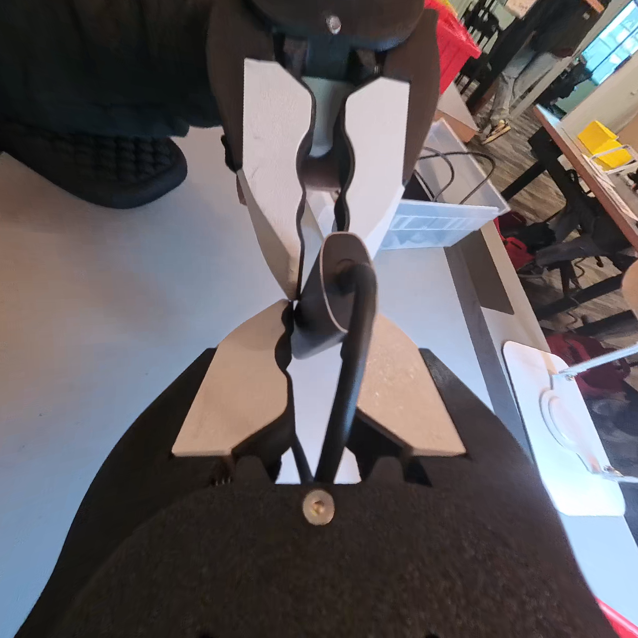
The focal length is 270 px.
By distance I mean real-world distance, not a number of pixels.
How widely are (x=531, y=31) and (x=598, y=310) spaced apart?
8.258 ft

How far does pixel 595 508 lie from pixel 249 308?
0.499 meters

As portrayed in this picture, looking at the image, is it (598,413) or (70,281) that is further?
(598,413)

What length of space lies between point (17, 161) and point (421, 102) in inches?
13.80

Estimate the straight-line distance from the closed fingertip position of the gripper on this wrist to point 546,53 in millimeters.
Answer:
4114

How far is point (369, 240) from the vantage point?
0.111 metres

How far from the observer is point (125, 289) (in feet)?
0.769

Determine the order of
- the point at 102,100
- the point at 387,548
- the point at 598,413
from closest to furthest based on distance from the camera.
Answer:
1. the point at 387,548
2. the point at 102,100
3. the point at 598,413

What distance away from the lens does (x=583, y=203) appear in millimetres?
1414

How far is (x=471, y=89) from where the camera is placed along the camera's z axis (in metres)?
3.078

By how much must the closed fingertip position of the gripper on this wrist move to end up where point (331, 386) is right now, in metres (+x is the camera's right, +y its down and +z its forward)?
(0.014, 0.077, 0.129)

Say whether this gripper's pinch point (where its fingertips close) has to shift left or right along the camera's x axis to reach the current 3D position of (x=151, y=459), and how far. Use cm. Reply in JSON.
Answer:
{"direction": "left", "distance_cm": 3.8}

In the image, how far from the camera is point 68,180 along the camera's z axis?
24.4 centimetres

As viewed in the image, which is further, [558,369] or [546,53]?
[546,53]

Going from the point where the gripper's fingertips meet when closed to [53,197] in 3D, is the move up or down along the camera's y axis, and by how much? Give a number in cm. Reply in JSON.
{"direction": "up", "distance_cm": 10.2}

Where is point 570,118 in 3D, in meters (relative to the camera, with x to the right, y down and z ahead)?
(3.497, -2.793, 3.729)

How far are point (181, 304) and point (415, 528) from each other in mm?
253

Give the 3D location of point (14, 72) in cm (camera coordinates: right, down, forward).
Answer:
(-22.3, -18.1, 19.6)

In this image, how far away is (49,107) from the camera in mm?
218

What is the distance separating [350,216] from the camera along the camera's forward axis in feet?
0.358

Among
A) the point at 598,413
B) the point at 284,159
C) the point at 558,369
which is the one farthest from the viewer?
the point at 598,413

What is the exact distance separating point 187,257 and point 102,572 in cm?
27.0

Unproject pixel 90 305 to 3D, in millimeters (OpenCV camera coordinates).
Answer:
(-187, -11, 219)

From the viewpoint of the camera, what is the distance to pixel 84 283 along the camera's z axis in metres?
0.223

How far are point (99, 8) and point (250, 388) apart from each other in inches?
10.90

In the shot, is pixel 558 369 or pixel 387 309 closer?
pixel 387 309

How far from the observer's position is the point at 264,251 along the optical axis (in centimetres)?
11.5
